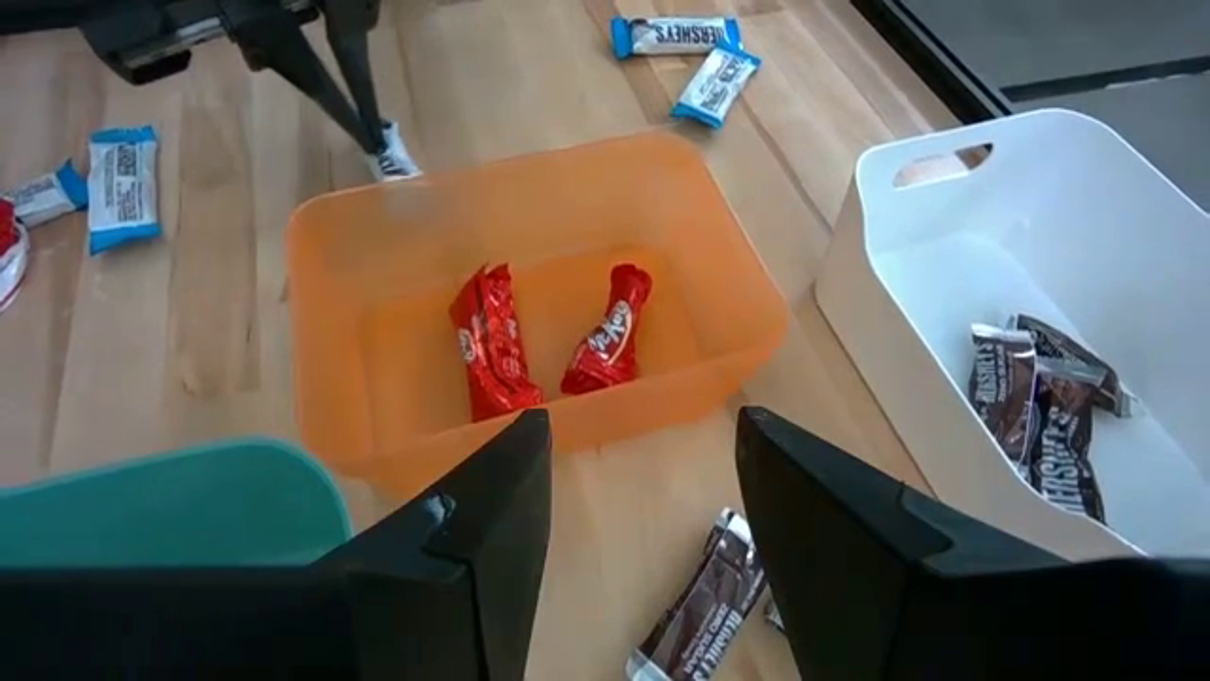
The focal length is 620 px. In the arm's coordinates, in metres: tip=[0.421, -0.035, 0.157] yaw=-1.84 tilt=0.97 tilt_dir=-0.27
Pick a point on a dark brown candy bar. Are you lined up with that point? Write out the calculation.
Dark brown candy bar: pixel (677, 655)
Going straight down, the gripper lands at: (628, 617)
Error right in the image ≈ 0.017 m
Error up in the image ≈ -0.015 m
Image right, in the arm's axes = (cos(yaw), sin(yaw)) = (cos(-1.84), sin(-1.84)) = (-0.266, -0.964)
Image up, in the arm's axes = (-sin(yaw), cos(yaw)) = (0.964, -0.266)
Move = error right × image right + error up × image up = 0.017 × (-0.266, -0.964) + (-0.015) × (0.964, -0.266) = (-0.019, -0.012) m
Goal = tip + move = (0.421, -0.035) + (-0.019, -0.012) = (0.402, -0.047) m
Distance to move = √((-0.019)² + (-0.012)²) = 0.022 m
Lined up (within 0.02 m)? 0.022 ≥ 0.02, so no
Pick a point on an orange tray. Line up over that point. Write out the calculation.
Orange tray: pixel (581, 209)
Going straight down, the gripper lands at: (628, 617)
Error right in the image ≈ -0.023 m
Error up in the image ≈ 0.184 m
Image right, in the arm's axes = (cos(yaw), sin(yaw)) = (cos(-1.84), sin(-1.84)) = (-0.266, -0.964)
Image up, in the arm's axes = (-sin(yaw), cos(yaw)) = (0.964, -0.266)
Move = error right × image right + error up × image up = -0.023 × (-0.266, -0.964) + 0.184 × (0.964, -0.266) = (0.183, -0.027) m
Goal = tip + move = (0.421, -0.035) + (0.183, -0.027) = (0.604, -0.062) m
Distance to move = √(0.183² + (-0.027)²) = 0.185 m
Lined up to begin with (within 0.02 m)? 0.185 ≥ 0.02, so no
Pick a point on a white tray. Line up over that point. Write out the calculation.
White tray: pixel (1061, 235)
Going straight down, the gripper lands at: (628, 617)
Error right in the image ≈ 0.226 m
Error up in the image ≈ 0.177 m
Image right, in the arm's axes = (cos(yaw), sin(yaw)) = (cos(-1.84), sin(-1.84)) = (-0.266, -0.964)
Image up, in the arm's axes = (-sin(yaw), cos(yaw)) = (0.964, -0.266)
Move = error right × image right + error up × image up = 0.226 × (-0.266, -0.964) + 0.177 × (0.964, -0.266) = (0.111, -0.265) m
Goal = tip + move = (0.421, -0.035) + (0.111, -0.265) = (0.532, -0.300) m
Distance to move = √(0.111² + (-0.265)²) = 0.287 m
Lined up to begin with (within 0.02 m)? 0.287 ≥ 0.02, so no
